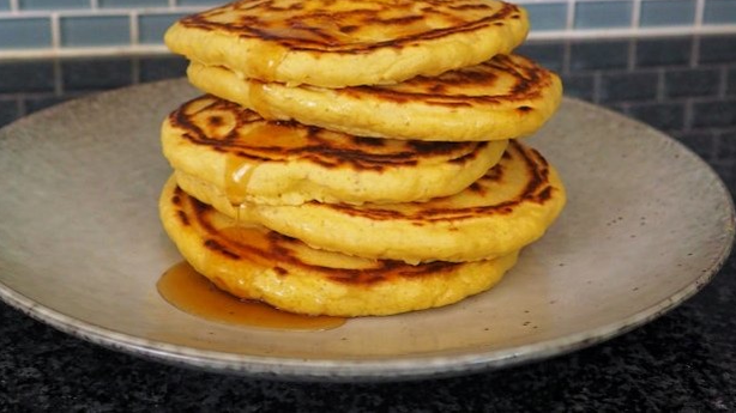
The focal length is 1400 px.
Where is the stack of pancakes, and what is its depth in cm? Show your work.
Pixel: (359, 147)
Opposite edges: (168, 158), (553, 111)
Apparent size = √((553 − 168)² + (158 − 111)²) = 388 px
Physical size ≈ 12.1 cm
Distance = focal length × physical size / apparent size = 1400 × 12.1 / 388 = 43.7 cm
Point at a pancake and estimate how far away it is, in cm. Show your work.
Pixel: (421, 224)
Opposite edges: (187, 192), (561, 206)
Apparent size = √((561 − 187)² + (206 − 192)²) = 374 px
Physical size ≈ 11.4 cm
Distance = focal length × physical size / apparent size = 1400 × 11.4 / 374 = 42.7 cm
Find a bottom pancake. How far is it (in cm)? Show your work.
Pixel: (313, 267)
Opposite edges: (169, 236), (490, 286)
Apparent size = √((490 − 169)² + (286 − 236)²) = 325 px
Physical size ≈ 9.9 cm
Distance = focal length × physical size / apparent size = 1400 × 9.9 / 325 = 42.6 cm
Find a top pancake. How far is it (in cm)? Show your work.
Pixel: (349, 36)
Opposite edges: (166, 43), (525, 29)
Apparent size = √((525 − 166)² + (43 − 29)²) = 359 px
Physical size ≈ 11.7 cm
Distance = focal length × physical size / apparent size = 1400 × 11.7 / 359 = 45.6 cm
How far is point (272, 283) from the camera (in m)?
0.420
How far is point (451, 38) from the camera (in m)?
0.445
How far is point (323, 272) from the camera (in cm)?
41.9
